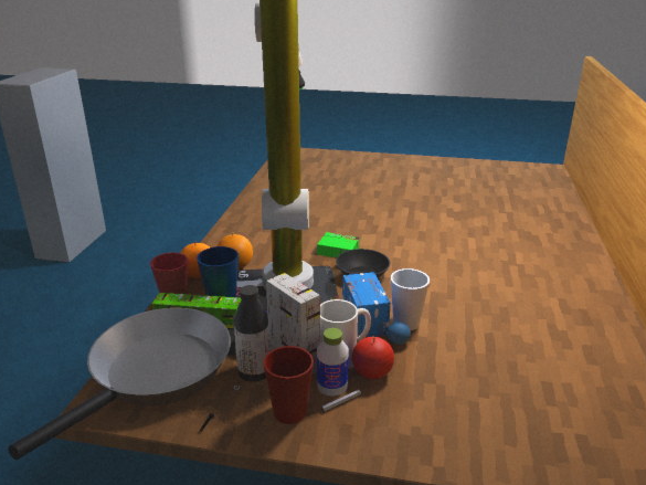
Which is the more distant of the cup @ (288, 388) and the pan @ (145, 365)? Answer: the pan
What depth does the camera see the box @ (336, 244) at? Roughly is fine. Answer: roughly 55 in
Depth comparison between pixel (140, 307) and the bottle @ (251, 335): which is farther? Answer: pixel (140, 307)
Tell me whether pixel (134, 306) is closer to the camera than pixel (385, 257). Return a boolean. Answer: false
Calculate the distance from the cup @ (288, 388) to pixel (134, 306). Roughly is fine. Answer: roughly 62 in
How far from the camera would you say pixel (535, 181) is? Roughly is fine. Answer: roughly 72 in
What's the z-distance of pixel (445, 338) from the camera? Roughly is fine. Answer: roughly 44 in
